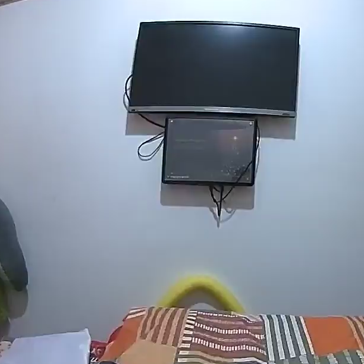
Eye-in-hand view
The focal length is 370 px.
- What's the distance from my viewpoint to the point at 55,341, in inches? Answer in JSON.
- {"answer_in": 39.7}
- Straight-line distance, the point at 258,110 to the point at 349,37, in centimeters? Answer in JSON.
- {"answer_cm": 61.4}
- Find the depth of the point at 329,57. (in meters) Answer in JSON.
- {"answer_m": 1.568}
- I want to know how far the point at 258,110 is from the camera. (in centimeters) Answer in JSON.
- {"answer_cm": 152.7}
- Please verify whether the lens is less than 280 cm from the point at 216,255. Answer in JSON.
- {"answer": true}
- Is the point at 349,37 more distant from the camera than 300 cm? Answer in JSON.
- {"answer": false}
